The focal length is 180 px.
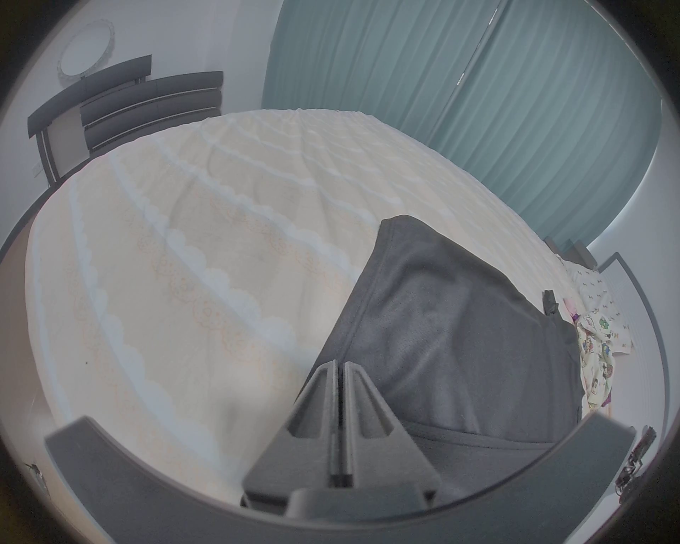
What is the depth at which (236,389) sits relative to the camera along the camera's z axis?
0.271 ft

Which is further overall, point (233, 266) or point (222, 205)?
point (222, 205)

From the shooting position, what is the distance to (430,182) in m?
0.39

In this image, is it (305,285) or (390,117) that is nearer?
(305,285)

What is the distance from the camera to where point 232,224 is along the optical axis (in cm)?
14.5

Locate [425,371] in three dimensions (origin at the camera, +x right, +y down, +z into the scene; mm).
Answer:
(60, 70, 112)

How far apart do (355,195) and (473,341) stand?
0.21 m

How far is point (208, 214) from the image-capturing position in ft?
0.47

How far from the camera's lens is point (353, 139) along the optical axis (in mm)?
418

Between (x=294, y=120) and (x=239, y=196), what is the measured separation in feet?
1.25

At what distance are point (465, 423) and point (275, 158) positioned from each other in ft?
1.20

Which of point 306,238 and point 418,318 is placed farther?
point 306,238

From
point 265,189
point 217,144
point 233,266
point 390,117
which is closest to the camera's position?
point 233,266

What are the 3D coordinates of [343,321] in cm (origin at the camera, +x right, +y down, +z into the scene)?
(0.3, 3.4, 12.5)

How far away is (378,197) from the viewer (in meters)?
0.24

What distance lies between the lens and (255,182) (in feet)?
0.63

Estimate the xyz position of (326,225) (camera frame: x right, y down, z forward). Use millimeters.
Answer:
(-12, -45, 175)

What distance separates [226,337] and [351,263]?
0.11 m

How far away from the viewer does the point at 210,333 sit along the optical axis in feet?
0.31

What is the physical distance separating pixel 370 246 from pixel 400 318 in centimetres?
7.6

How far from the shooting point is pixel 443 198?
1.164ft

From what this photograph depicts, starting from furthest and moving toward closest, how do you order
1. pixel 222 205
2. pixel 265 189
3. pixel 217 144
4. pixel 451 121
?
1. pixel 451 121
2. pixel 217 144
3. pixel 265 189
4. pixel 222 205

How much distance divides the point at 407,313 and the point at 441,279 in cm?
6.1
